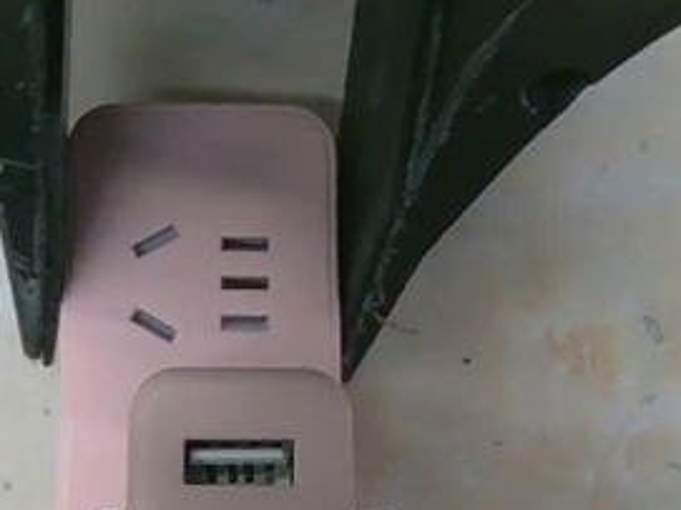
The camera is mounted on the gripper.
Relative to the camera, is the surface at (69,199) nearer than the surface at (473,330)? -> Yes
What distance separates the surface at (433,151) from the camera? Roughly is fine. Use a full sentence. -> The z-distance from the camera to the surface at (433,151) is 14 centimetres.
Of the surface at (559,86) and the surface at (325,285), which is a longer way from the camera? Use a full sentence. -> Ranking the surface at (559,86) and the surface at (325,285) by depth, the farther comes out as the surface at (325,285).
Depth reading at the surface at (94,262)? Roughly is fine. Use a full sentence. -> In this image, the depth of the surface at (94,262) is roughly 17 centimetres.
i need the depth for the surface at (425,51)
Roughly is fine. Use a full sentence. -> From the viewpoint of this photo, the surface at (425,51) is 14 centimetres away.
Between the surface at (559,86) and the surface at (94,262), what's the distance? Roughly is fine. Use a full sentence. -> As the crow flies, the surface at (559,86) to the surface at (94,262) is 8 centimetres.
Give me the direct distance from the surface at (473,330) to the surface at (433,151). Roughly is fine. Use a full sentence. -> As the crow flies, the surface at (473,330) to the surface at (433,151) is 7 centimetres.
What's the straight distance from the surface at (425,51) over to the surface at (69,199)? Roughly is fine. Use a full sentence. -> In the real scene, the surface at (425,51) and the surface at (69,199) are separated by 6 centimetres, point to point.
